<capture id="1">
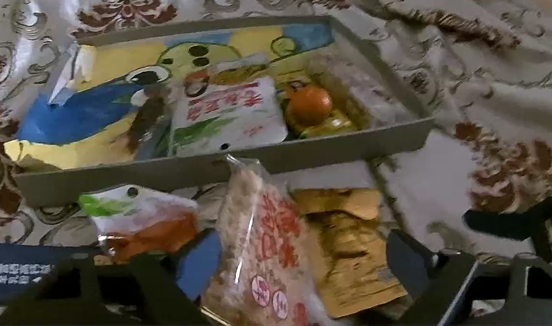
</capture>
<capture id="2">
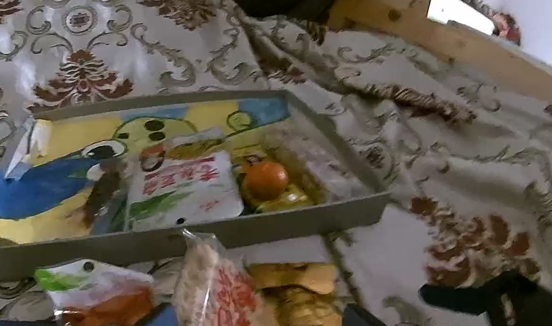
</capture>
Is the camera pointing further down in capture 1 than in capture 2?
yes
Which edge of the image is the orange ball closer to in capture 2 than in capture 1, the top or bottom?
bottom
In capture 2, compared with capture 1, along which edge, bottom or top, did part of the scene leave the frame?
bottom
